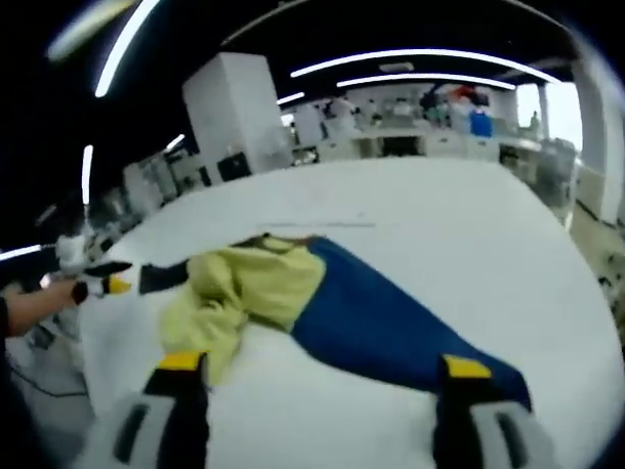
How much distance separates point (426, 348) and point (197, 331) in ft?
0.83

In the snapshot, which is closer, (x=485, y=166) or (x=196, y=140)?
(x=485, y=166)

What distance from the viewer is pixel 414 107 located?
4.61 meters

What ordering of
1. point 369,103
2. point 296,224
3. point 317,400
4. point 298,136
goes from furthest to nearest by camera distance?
point 369,103 → point 298,136 → point 296,224 → point 317,400

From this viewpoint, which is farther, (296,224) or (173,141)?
(173,141)

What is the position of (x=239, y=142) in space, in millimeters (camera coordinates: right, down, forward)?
(-960, -1227, 2549)

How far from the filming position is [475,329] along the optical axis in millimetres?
157

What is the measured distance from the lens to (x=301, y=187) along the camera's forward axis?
0.73 meters

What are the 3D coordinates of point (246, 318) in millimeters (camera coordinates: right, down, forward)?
(-84, 105, 247)

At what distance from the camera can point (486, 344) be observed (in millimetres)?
138

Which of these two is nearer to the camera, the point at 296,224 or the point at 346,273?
the point at 346,273

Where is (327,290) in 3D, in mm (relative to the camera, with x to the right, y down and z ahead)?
(18, 69, 258)

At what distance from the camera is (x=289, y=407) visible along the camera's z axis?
144 mm

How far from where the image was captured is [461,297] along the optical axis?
0.20 m

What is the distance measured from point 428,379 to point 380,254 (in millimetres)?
202

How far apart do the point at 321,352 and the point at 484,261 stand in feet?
0.83

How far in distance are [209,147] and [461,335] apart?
336.3cm

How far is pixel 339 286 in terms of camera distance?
26.3 centimetres

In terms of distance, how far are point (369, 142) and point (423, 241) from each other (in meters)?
2.69

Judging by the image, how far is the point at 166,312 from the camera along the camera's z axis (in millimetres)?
300

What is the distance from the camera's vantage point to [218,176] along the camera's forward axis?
292.7 centimetres

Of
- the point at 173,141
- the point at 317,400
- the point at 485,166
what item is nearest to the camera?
the point at 317,400

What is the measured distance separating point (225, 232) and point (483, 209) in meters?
0.62
